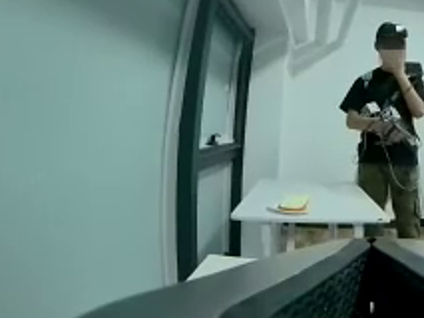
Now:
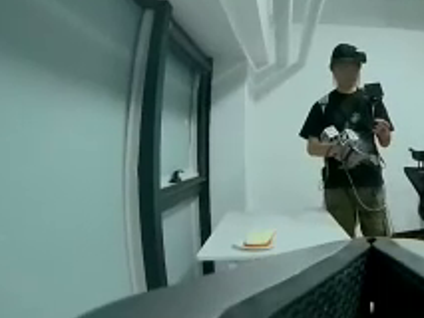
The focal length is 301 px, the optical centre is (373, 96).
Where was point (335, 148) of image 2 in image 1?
[377, 123]
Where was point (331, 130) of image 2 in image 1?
[373, 105]
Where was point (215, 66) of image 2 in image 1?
[257, 37]
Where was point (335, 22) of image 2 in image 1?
[377, 4]
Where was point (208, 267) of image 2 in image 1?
[235, 228]
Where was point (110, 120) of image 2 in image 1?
[155, 77]
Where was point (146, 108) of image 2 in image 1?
[191, 69]
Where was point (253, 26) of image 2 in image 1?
[297, 1]
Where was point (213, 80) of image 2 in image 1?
[255, 51]
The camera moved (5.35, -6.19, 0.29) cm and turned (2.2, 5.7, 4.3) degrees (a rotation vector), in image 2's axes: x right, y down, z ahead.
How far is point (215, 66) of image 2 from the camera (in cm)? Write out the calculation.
In image 1: (257, 37)
Lens distortion: too large to triangulate
Depth: about 205.2 cm
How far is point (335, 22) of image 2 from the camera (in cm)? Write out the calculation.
In image 1: (377, 4)
Lens distortion: small
With the camera's turn undone = (377, 4) rotated by (-2.2, -5.7, -4.3) degrees = (341, 17)
Disparity in x = 341 - 335 = 6 px, too small to triangulate
Depth: about 348.1 cm
